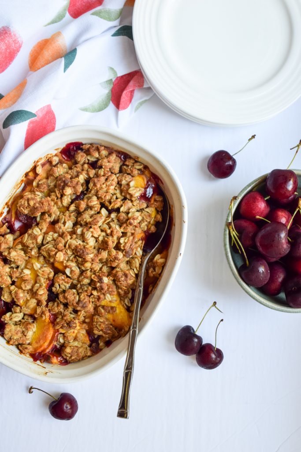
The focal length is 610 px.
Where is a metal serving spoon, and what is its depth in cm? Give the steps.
Location: (136, 306)
Edge pixels: (118, 416), (160, 186)
Size in the image = √((160 − 118)² + (416 − 186)²) = 234 px
Physical size ≈ 18.4 cm
Distance = focal length × physical size ÷ size in the image = 610 × 18.4 ÷ 234 = 48.0 cm
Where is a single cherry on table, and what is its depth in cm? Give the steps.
Location: (61, 405)
Edge pixels: (29, 388), (76, 413)
Size in the image = √((76 − 29)² + (413 − 388)²) = 53 px
Physical size ≈ 4.4 cm
Distance = focal length × physical size ÷ size in the image = 610 × 4.4 ÷ 53 = 50.6 cm
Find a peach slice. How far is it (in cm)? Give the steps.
Location: (42, 336)
Edge pixels: (38, 352), (47, 318)
Size in the image = √((47 − 38)² + (352 − 318)²) = 35 px
Physical size ≈ 2.8 cm
Distance = focal length × physical size ÷ size in the image = 610 × 2.8 ÷ 35 = 48.8 cm
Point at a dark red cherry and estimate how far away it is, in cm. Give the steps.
Location: (190, 337)
Edge pixels: (180, 352), (214, 301)
Size in the image = √((214 − 180)² + (352 − 301)²) = 61 px
Physical size ≈ 5.3 cm
Distance = focal length × physical size ÷ size in the image = 610 × 5.3 ÷ 61 = 53.0 cm
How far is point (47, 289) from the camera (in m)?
0.486
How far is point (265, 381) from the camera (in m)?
0.537
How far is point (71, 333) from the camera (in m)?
0.482
